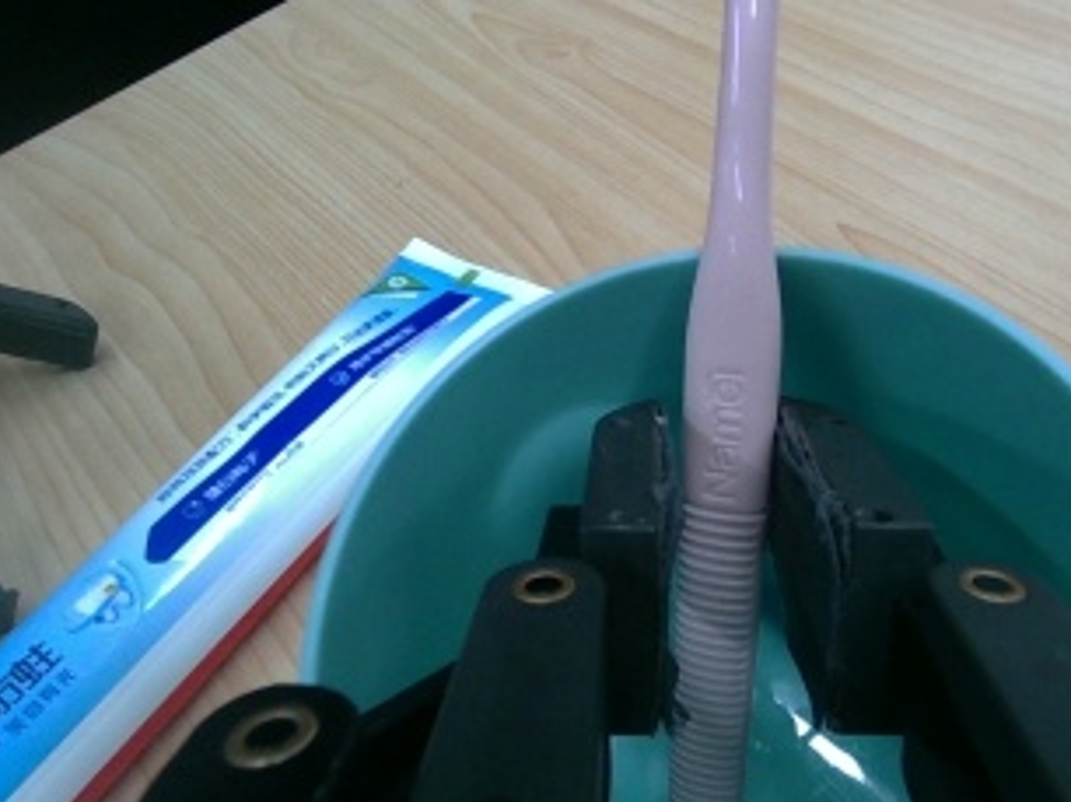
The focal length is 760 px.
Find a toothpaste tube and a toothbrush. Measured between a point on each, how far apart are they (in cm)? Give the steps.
Toothpaste tube: at (33, 733), depth ≈ 15.3 cm
Toothbrush: at (733, 341), depth ≈ 8.9 cm
Offset in the image plane ≈ 15.3 cm
Depth offset = 15.3 - 8.9 = 6.4 cm
Total distance = sqrt(offset in the image plane^2 + depth offset^2) = sqrt(15.3^2 + 6.4^2) = 16.6 cm
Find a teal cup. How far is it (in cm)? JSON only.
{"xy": [1013, 450], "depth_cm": 9.5}
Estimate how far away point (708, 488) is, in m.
0.093
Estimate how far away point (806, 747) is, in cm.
15.3
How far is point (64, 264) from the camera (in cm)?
29.1
